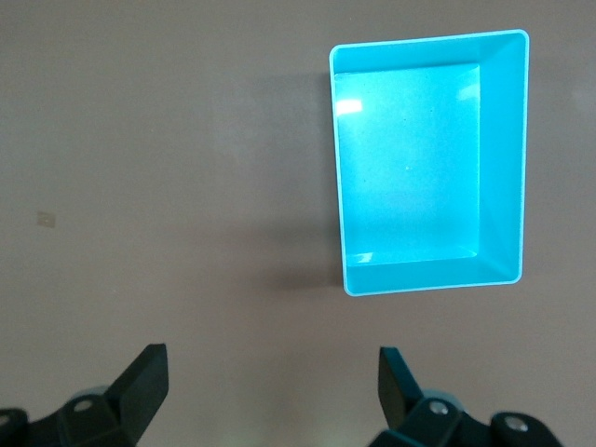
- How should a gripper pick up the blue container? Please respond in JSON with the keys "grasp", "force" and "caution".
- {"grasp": "pinch one side wall at the rim", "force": "gentle", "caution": "avoid bending the wall and keep the container level while lifting"}
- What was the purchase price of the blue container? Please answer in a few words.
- Cannot be determined from the photo.
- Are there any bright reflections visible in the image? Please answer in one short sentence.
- Yes, there are bright glare spots inside the blue container.
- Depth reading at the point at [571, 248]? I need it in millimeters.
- 570 mm
